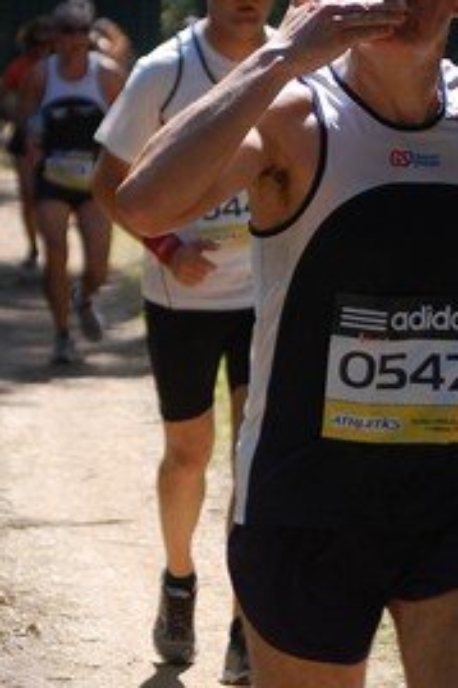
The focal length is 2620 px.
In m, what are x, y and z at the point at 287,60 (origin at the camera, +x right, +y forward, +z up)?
(0.09, 4.14, 0.45)

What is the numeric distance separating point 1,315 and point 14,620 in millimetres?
9650

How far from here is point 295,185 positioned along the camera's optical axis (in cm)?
432

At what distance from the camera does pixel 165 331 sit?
7871 mm

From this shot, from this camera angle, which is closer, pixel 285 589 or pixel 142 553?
pixel 285 589

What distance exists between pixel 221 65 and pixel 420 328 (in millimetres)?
3242

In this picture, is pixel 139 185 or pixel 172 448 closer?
pixel 139 185

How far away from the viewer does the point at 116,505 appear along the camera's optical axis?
10.9 meters

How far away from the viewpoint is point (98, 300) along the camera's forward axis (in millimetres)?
19422

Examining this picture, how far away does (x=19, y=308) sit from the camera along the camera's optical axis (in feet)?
61.8

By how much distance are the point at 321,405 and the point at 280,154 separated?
16.7 inches

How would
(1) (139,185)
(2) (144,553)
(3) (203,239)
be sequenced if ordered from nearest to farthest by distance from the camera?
(1) (139,185)
(3) (203,239)
(2) (144,553)

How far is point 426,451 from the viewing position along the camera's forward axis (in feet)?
14.3

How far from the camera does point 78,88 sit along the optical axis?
49.7ft

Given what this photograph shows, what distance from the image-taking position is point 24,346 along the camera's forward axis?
645 inches

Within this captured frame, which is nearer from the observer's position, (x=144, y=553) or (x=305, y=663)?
(x=305, y=663)

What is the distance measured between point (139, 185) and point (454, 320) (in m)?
0.58

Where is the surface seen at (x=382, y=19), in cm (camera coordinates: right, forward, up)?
(24, 415, 51)

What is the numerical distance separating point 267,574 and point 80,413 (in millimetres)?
9237

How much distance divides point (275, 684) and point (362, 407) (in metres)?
0.48

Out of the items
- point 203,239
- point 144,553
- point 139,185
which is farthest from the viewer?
point 144,553

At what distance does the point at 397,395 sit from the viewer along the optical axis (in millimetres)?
4330

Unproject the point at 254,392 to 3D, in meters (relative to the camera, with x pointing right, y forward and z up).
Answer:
(0.04, 4.49, -0.08)
